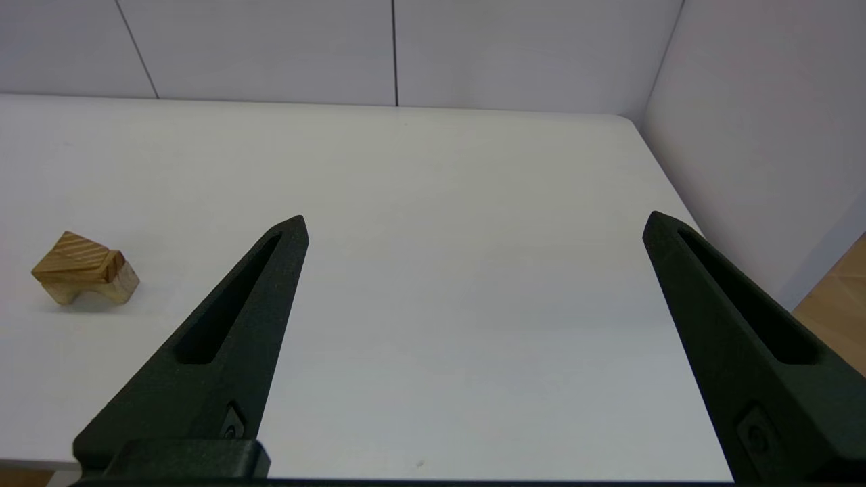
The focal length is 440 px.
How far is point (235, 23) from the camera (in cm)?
62.5
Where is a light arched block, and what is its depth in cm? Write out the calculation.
Pixel: (118, 288)
Edge pixels: (52, 246), (120, 304)
Span in pixels = √((120 − 52)² + (304 − 246)²) = 89 px
Physical span ≈ 7.3 cm
Depth = focal length × physical span ÷ span in pixels = 440 × 7.3 ÷ 89 = 36.1 cm
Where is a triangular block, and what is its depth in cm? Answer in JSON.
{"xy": [72, 260], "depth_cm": 36.7}
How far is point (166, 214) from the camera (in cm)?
48.4
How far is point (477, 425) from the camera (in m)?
0.310
